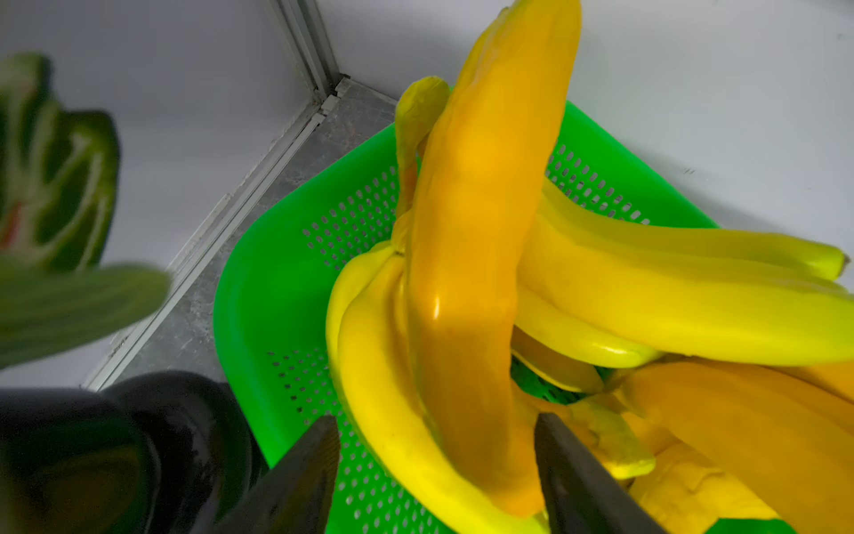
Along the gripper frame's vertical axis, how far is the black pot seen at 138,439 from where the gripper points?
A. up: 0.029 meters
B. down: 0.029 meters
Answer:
B
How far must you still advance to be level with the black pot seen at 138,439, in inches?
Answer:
0.7 inches
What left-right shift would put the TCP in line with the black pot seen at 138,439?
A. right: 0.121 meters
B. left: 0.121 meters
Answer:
B
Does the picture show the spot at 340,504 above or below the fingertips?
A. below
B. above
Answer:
A
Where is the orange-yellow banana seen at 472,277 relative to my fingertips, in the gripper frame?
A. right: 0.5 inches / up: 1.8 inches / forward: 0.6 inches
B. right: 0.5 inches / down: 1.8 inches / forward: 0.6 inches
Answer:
A
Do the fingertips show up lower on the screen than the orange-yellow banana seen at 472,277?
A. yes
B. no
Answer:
A
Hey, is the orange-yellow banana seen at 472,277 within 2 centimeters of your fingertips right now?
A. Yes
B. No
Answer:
B
